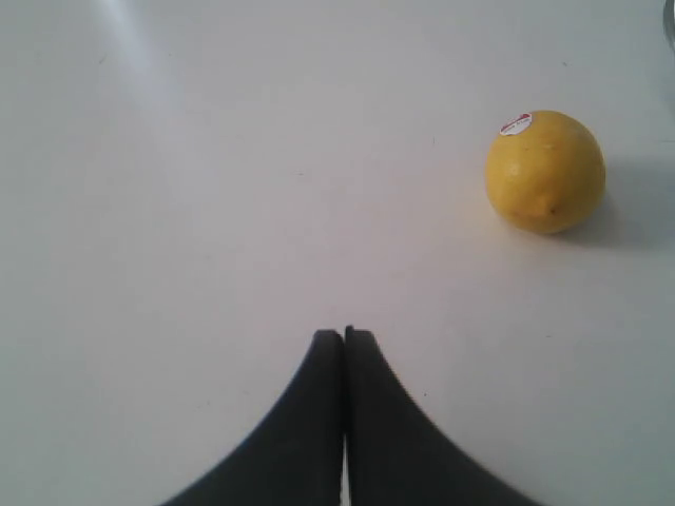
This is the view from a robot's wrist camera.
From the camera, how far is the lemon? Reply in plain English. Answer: The camera is separated from the lemon by 9.2 inches.
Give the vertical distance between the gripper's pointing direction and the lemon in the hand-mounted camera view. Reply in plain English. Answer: From the hand camera's perspective, the lemon is offset from the gripper centerline by 0.5 inches up.
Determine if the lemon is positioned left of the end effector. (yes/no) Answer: No.
